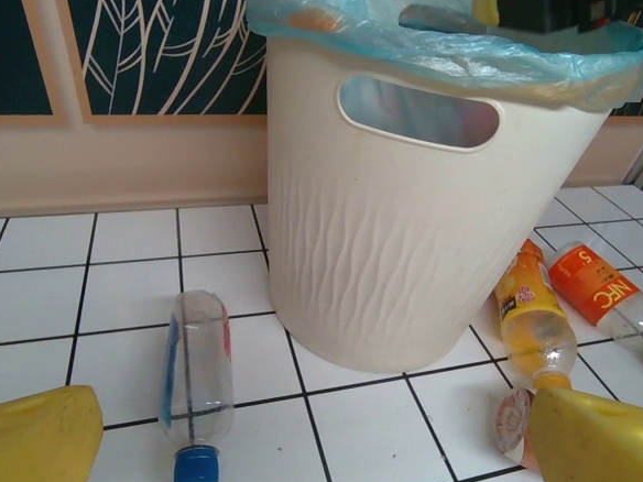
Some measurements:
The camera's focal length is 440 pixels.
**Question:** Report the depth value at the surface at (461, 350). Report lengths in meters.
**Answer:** Approximately 0.449 meters

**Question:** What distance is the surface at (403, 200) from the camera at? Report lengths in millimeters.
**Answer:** Approximately 277 millimeters

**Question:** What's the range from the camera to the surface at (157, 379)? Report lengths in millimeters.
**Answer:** Approximately 377 millimeters

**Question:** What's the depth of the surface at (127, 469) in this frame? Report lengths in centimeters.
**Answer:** Approximately 31.5 centimeters

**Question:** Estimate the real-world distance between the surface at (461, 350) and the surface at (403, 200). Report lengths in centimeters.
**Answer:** Approximately 24.0 centimeters

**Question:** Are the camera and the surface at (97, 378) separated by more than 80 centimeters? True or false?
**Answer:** False

